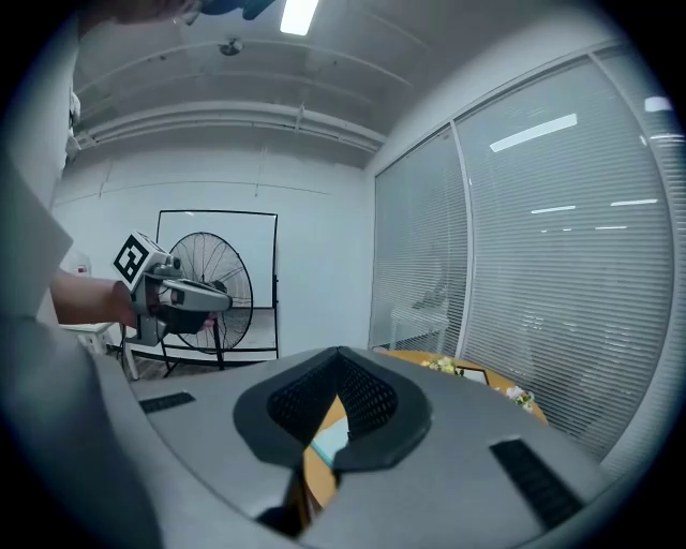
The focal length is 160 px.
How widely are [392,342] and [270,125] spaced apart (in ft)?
8.700

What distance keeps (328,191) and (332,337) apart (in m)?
1.871

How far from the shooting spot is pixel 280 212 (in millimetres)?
1739

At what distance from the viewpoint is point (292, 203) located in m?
1.782

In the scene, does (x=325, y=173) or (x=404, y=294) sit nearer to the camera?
(x=404, y=294)

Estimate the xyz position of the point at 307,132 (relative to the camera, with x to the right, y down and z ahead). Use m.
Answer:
(-0.389, -1.587, 1.504)

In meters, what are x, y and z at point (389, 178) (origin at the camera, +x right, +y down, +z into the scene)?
(0.539, -1.026, 1.619)

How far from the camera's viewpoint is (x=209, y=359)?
58.80 inches

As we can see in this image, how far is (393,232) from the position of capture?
1.598 metres

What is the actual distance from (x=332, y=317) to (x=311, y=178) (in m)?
1.772

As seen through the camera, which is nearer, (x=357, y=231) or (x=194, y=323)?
(x=194, y=323)

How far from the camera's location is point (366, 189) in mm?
2069

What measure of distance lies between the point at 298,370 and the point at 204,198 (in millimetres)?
2199

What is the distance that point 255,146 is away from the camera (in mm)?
1566

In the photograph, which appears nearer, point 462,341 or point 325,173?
point 462,341

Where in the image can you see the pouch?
(330, 439)

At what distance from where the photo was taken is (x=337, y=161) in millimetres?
1956

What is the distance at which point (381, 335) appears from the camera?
1.746m
